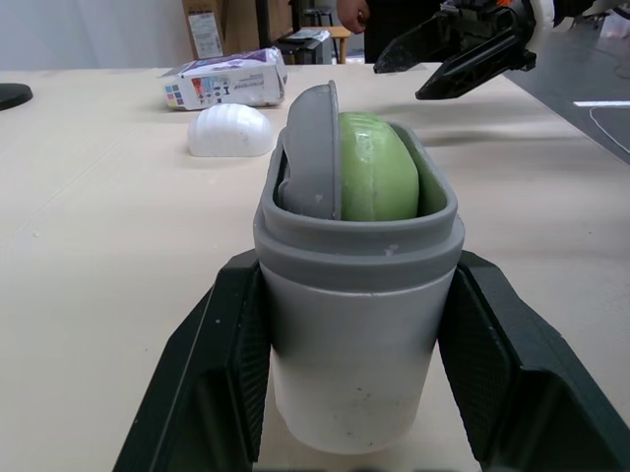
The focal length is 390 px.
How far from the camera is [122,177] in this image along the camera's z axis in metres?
0.271

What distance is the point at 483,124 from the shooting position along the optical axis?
0.317 meters

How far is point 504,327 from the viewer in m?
0.064

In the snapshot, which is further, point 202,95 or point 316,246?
point 202,95

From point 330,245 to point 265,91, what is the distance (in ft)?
1.111

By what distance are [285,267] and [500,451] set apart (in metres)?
0.049

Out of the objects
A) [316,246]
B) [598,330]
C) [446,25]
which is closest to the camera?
[316,246]

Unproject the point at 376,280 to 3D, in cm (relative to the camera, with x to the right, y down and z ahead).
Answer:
(1.0, 0.7, 6.4)

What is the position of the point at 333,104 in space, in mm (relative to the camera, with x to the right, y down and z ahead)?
(4, -27, 79)

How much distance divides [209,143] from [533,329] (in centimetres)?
26.6

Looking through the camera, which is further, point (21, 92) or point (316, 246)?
point (21, 92)

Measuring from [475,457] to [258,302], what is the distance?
50 millimetres

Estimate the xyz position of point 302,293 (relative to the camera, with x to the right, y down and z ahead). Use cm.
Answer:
(-0.2, 1.0, 7.0)

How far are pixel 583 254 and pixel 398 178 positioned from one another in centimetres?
15.7

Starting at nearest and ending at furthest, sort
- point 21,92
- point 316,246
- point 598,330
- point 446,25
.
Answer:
point 316,246
point 598,330
point 446,25
point 21,92

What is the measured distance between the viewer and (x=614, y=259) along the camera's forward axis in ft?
0.593

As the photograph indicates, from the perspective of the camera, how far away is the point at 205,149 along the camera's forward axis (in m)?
0.291

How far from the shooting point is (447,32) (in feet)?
0.991

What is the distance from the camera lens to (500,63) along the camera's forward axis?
0.264 metres

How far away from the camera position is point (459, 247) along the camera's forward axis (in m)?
0.072

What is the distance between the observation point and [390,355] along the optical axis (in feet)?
0.253

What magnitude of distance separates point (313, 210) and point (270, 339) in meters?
0.032
